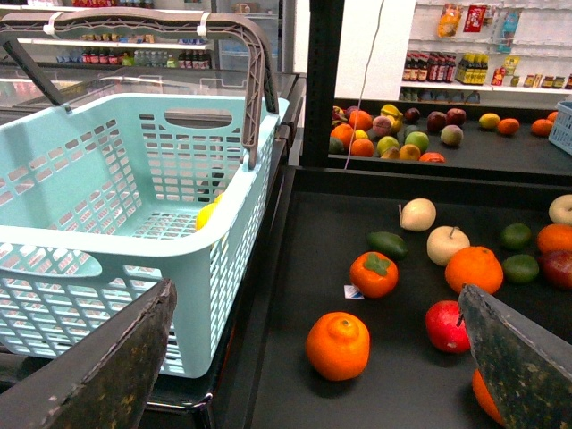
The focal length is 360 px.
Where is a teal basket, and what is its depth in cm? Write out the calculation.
Pixel: (560, 133)
Endpoints: (560, 102), (560, 147)
Span in pixels = 147 - 102 = 45 px
Actual span ≈ 17.8 cm
Depth = focal length · actual span / span in pixels = 360 · 17.8 / 45 = 142.4 cm
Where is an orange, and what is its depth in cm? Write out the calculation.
Pixel: (338, 339)
Endpoints: (337, 312), (337, 380)
Span in pixels = 380 - 312 = 68 px
Actual span ≈ 9.1 cm
Depth = focal length · actual span / span in pixels = 360 · 9.1 / 68 = 48.2 cm
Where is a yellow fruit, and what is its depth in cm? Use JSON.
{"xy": [489, 121], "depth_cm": 154.5}
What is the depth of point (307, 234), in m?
0.830
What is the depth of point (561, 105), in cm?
138.6
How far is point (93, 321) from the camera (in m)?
0.286
